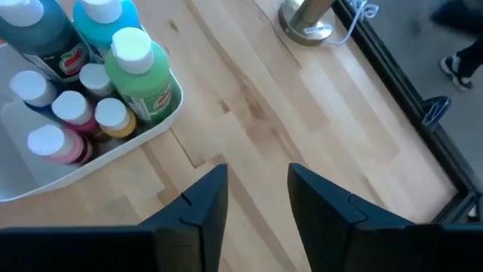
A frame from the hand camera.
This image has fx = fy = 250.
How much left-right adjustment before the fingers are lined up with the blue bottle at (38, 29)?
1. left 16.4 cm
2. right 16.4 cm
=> 1
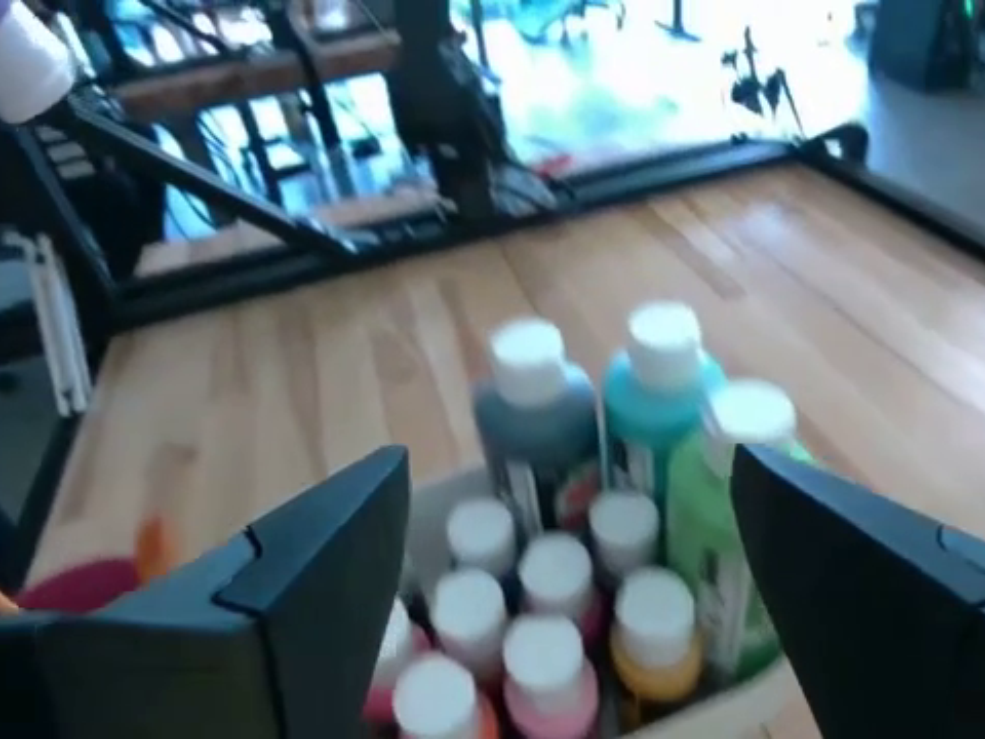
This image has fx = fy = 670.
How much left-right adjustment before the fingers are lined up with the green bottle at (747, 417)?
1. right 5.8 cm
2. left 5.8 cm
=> 1
